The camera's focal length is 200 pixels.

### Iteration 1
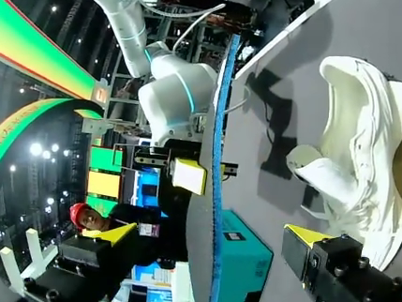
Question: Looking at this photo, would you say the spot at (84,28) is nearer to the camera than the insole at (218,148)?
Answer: no

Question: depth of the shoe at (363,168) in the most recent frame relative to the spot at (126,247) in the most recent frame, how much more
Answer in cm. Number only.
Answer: 4.8

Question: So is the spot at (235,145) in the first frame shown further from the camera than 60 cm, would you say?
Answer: yes


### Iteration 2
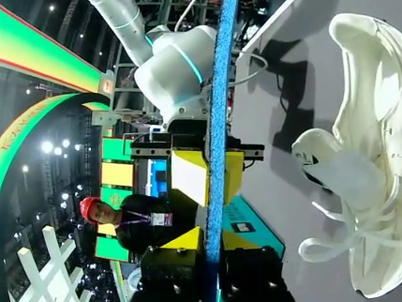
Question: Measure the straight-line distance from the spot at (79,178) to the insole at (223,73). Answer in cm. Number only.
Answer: 749.9

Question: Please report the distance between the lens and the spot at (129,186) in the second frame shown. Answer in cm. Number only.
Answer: 662.1

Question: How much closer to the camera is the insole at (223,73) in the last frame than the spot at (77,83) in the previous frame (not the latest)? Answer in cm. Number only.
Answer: 493.1

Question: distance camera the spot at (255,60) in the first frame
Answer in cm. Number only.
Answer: 73.7

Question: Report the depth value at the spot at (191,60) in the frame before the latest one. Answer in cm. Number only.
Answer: 229.6

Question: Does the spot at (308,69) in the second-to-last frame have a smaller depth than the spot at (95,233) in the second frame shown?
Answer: yes

